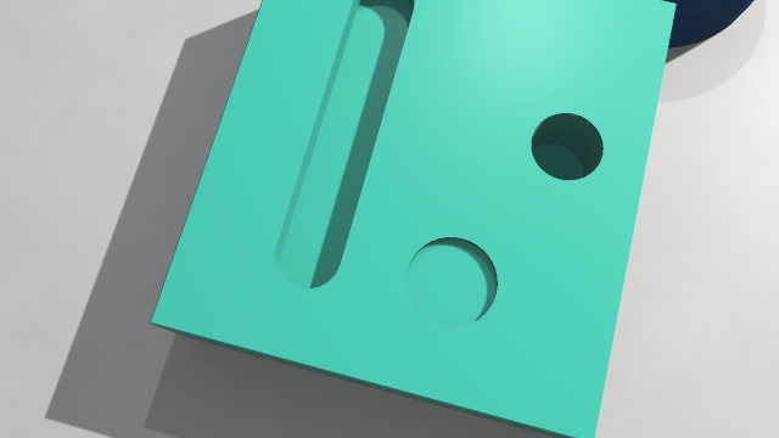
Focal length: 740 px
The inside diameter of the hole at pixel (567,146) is 1.0 inches.
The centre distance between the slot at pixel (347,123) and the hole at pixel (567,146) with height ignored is 3.0 inches.
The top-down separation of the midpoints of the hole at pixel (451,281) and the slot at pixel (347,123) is 2.6 inches.
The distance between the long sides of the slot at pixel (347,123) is 0.9 inches.
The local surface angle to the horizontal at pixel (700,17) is 89°.
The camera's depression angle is 75°.
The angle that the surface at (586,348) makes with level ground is 0°.
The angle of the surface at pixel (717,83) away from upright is 90°.
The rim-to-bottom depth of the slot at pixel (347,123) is 0.4 inches.
